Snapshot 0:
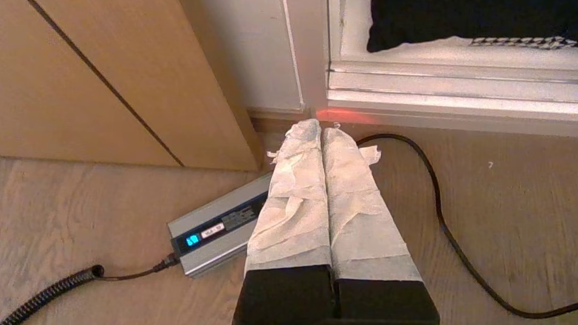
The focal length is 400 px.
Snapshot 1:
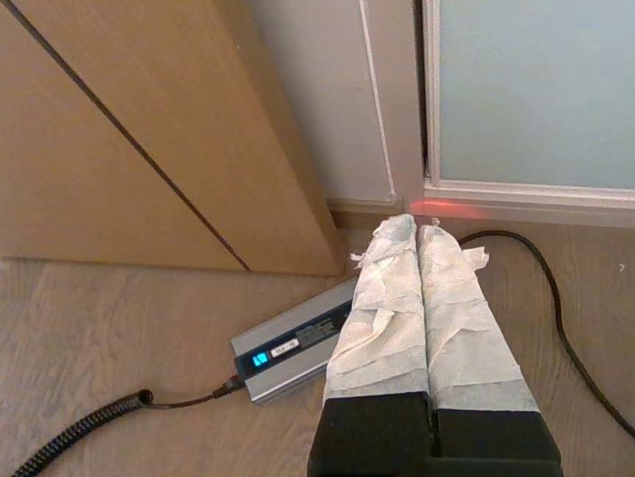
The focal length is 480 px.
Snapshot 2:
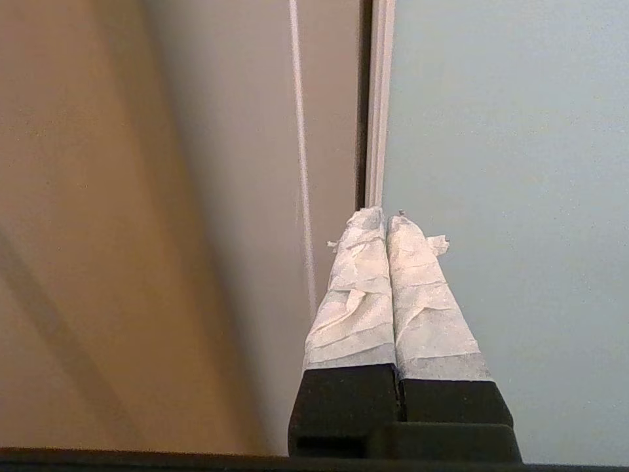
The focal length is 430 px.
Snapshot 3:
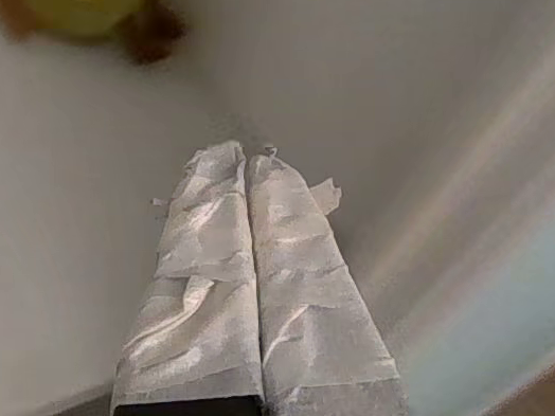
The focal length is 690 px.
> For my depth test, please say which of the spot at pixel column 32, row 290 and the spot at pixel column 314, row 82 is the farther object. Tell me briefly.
The farther one is the spot at pixel column 314, row 82.
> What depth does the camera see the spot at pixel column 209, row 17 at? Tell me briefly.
It's about 77.0 cm away.
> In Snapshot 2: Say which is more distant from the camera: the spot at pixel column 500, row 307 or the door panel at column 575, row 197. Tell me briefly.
That's the spot at pixel column 500, row 307.
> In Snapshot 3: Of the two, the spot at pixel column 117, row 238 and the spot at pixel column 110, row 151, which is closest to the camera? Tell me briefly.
The spot at pixel column 117, row 238 sits closer.
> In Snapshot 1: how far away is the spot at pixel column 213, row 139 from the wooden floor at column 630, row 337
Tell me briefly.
I get 65.4 cm.
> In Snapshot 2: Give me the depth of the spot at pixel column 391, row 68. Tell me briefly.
Depth: 37.0 cm.
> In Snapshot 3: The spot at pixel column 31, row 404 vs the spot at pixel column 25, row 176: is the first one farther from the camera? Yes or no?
no
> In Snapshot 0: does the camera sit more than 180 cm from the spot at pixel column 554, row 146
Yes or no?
no
